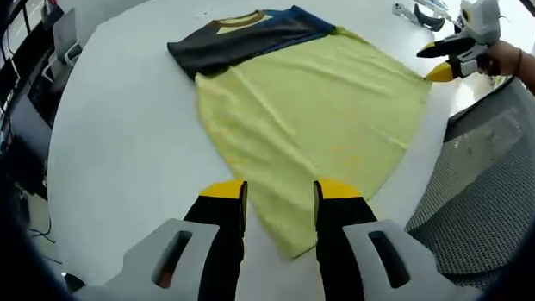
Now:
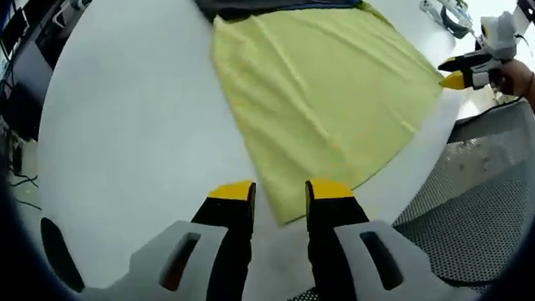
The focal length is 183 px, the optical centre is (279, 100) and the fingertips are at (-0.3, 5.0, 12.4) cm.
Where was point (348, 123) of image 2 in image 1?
[337, 157]
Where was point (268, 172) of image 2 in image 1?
[270, 217]
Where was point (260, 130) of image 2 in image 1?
[256, 181]
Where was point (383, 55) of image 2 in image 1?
[363, 77]
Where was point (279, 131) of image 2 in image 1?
[274, 179]
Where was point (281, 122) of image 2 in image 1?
[274, 170]
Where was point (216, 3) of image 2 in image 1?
[195, 60]
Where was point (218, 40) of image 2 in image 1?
[202, 99]
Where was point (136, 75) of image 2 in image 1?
[131, 140]
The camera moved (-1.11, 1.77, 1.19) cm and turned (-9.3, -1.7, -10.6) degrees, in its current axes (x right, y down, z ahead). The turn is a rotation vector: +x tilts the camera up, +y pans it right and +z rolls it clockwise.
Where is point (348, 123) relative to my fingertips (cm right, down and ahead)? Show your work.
Match in image 1: (337, 157)
Lens distortion: small
Corrected for the turn = (337, 157) rotated by (9.3, 1.7, 10.6) degrees = (332, 136)
Disparity in x = 332 - 348 = -16 px
Pixels from centre = 332 - 279 = 53 px
Depth = (focal length * move right - pixels from centre * move ahead) / disparity = (183 * (-1.11) - 53 * 1.19) / (-16) = (-203.13 - 63.07) / (-16) = -266.2 / (-16) = 16.6 cm
Right of the camera: about 6.6 cm
Down from the camera: about 2.2 cm
Offset = (right, down, depth) - fingertips = (6.6, 2.2, 16.6) - (-0.3, 5.0, 12.4) = (6.9, -2.8, 4.2) cm
Between the fingers? no
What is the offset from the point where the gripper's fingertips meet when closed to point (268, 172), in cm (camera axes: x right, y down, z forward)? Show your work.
Match in image 1: (270, 217)
Lens distortion: too large to triangulate
Estimated depth: about 13.5 cm
Right of the camera: about -0.9 cm
Down from the camera: about 5.6 cm
Offset = (right, down, depth) - fingertips = (-0.9, 5.6, 13.5) - (-0.3, 5.0, 12.4) = (-0.6, 0.6, 1.1) cm
Between the fingers? maybe
